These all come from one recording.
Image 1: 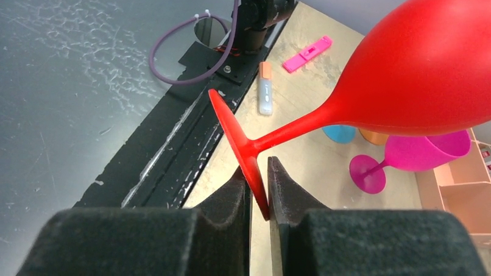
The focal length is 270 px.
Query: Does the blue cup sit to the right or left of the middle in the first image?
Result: right
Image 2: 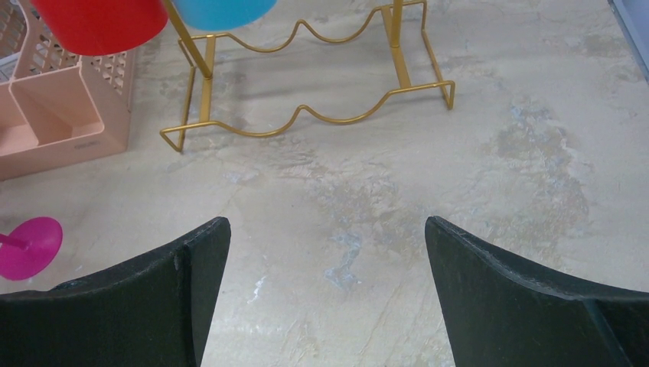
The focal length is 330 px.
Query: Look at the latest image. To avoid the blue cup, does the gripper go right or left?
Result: right
